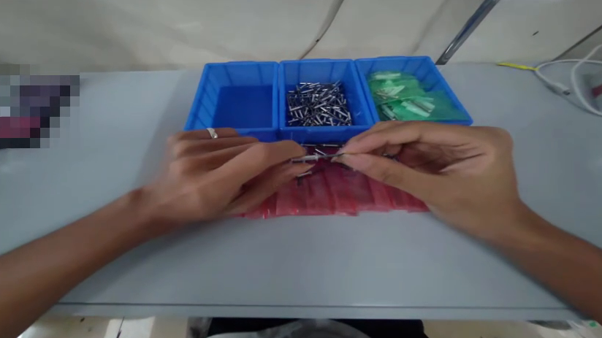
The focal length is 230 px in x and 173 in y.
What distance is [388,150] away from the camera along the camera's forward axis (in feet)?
0.641

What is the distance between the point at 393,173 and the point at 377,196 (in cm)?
9.5

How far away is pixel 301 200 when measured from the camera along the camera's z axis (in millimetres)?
229

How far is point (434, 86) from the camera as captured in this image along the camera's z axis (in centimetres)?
27.5

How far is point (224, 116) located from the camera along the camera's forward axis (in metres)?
0.314

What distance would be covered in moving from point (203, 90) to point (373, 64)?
0.224 metres

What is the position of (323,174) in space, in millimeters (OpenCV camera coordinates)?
(23, 6, 248)

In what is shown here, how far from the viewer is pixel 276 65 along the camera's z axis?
0.892 ft

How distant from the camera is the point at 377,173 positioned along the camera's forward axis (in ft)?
0.489

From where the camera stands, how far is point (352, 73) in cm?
27.5

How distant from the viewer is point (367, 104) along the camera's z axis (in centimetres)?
24.8

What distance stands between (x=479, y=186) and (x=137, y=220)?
23.0 cm

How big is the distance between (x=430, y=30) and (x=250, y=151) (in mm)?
457

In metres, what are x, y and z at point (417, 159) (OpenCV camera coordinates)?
(0.092, -0.012, 0.188)

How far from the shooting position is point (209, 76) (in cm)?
27.1

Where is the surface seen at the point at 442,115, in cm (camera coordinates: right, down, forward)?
(15.2, -7.8, 24.9)
